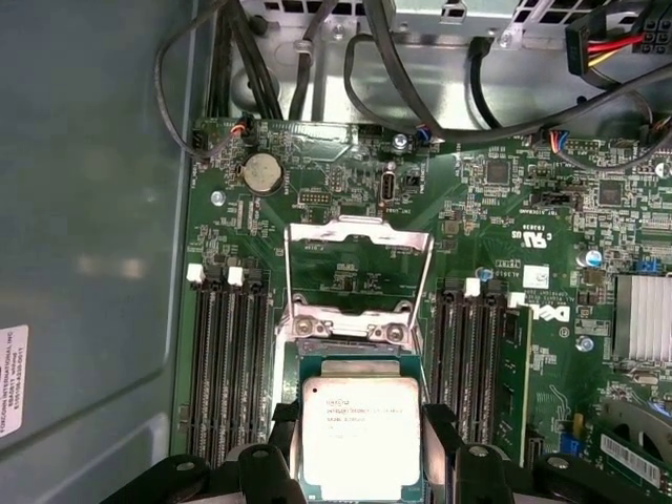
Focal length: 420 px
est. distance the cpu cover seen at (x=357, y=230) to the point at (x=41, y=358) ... 4.5 inches
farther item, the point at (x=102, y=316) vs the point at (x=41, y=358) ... The point at (x=102, y=316)
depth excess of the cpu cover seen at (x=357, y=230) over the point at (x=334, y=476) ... 1.1 inches
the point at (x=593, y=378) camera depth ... 8.3 inches
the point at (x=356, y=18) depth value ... 9.0 inches
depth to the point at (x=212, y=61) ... 9.4 inches
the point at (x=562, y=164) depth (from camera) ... 8.4 inches
